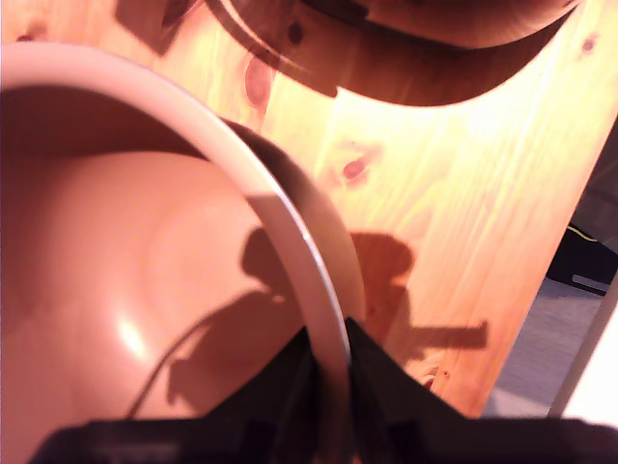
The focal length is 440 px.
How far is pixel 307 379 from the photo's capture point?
9.8 cm

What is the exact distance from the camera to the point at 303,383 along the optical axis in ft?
0.31

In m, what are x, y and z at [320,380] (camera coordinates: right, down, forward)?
(0.002, 0.036, 0.104)

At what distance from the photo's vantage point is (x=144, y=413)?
0.18m

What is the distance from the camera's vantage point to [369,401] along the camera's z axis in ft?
0.29

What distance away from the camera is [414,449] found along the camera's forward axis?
57mm

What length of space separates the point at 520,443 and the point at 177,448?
42mm

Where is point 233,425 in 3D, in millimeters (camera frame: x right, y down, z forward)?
(-11, 26, 59)

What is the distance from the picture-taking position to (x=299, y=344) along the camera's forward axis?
112mm

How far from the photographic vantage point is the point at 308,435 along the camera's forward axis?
4.01 inches

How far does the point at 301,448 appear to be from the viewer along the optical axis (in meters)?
0.10

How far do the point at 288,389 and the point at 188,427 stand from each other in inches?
1.36

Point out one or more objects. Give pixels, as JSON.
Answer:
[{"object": "pot", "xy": [126, 271]}]
